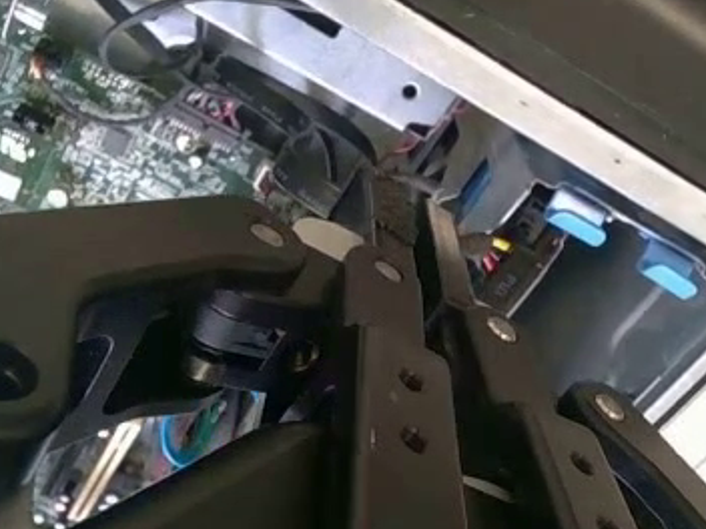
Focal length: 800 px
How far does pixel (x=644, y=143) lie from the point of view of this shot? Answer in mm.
182 mm
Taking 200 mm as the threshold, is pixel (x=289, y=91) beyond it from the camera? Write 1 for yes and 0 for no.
1
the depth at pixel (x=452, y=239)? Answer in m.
0.152 m
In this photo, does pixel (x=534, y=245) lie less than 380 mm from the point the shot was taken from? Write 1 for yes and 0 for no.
1
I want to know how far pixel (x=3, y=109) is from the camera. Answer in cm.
33.5 cm
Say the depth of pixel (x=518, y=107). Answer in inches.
7.0 in
